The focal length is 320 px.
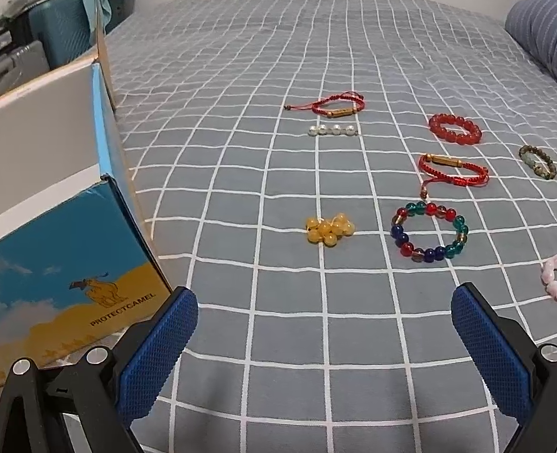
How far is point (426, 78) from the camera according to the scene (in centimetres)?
49.6

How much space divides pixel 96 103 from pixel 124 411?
20.6 centimetres

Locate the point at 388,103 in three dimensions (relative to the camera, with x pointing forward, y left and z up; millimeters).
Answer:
(413, -156, 178)

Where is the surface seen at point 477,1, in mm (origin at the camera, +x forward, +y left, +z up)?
(795, -733, 865)

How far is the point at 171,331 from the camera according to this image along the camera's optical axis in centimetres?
9.7

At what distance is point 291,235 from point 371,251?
0.064 meters

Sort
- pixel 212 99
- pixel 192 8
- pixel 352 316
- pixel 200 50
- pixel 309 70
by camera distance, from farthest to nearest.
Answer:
pixel 192 8
pixel 200 50
pixel 309 70
pixel 212 99
pixel 352 316

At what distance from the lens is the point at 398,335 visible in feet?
0.605

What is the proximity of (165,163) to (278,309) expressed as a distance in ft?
0.675

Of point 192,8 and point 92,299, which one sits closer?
point 92,299

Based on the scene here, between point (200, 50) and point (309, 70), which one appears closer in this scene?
point (309, 70)

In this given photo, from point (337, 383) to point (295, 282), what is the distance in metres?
0.079

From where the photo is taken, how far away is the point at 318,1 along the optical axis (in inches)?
34.48

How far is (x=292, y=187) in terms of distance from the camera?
28.5cm

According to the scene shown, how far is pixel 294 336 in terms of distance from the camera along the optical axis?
19.4 cm

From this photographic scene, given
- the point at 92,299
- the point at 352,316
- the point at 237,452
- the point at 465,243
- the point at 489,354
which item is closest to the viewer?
the point at 489,354

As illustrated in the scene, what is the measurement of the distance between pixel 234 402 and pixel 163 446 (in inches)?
2.21

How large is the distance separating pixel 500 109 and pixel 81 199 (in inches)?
22.84

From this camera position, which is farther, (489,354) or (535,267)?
(535,267)

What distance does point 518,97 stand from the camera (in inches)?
17.84

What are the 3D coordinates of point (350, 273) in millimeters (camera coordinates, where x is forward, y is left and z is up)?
(223, -52, -34)

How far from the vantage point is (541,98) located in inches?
18.04

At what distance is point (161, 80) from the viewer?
21.04 inches
